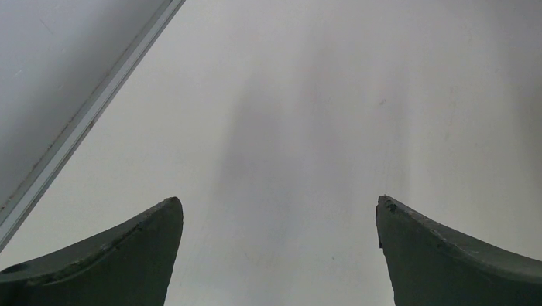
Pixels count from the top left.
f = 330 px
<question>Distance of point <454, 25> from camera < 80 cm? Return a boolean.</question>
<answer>True</answer>
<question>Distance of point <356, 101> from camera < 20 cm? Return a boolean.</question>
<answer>False</answer>
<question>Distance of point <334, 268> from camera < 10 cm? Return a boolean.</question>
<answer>False</answer>
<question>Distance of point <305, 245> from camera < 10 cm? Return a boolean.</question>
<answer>False</answer>
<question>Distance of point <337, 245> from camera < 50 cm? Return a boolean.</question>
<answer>True</answer>
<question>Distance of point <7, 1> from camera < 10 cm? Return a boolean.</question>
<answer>False</answer>
